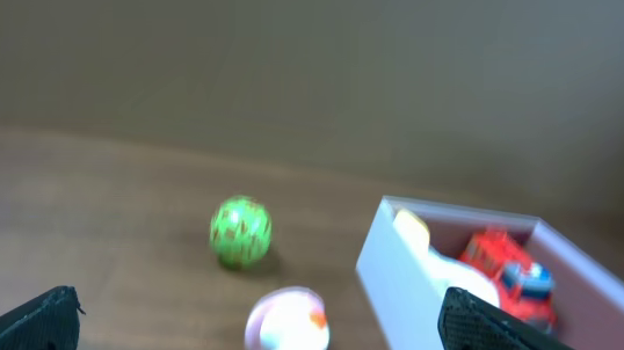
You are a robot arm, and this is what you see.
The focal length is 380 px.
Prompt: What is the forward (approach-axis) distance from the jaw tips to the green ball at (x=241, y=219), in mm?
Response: 239 millimeters

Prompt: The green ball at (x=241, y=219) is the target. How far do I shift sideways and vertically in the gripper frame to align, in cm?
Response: Left by 1.9 centimeters; down by 13.1 centimeters

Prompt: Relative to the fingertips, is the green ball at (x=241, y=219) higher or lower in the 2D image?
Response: Higher

